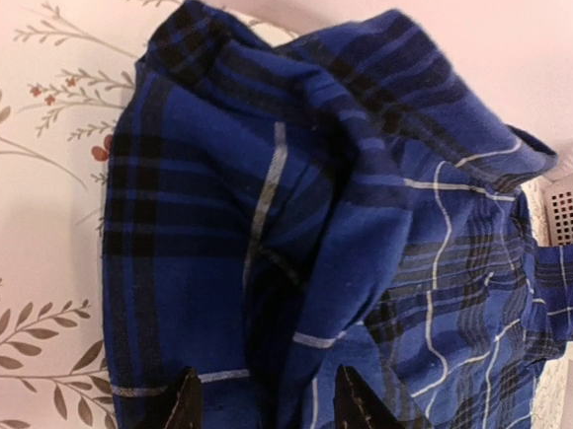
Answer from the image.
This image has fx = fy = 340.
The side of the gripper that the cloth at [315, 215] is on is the right.
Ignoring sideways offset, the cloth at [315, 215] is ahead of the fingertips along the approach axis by 2.8 cm.
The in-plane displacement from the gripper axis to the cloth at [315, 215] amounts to 1.4 cm to the right and 4.3 cm up.
